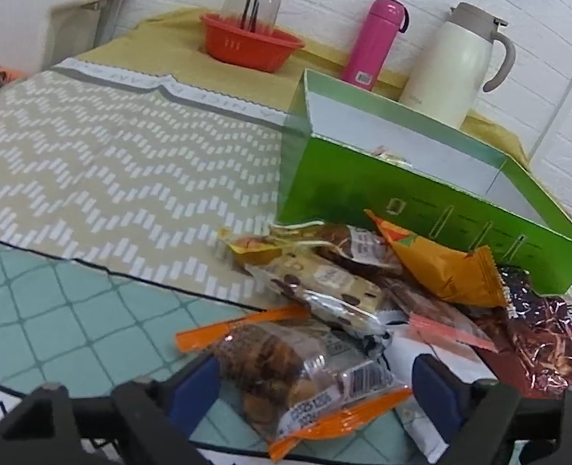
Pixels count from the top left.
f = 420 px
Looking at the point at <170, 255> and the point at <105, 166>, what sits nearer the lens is the point at <170, 255>.
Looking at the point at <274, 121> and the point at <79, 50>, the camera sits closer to the point at <274, 121>.
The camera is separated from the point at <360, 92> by 17.4 inches.
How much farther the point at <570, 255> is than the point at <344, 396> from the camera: 6.4 inches.
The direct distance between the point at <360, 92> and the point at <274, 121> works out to 4.0 inches.
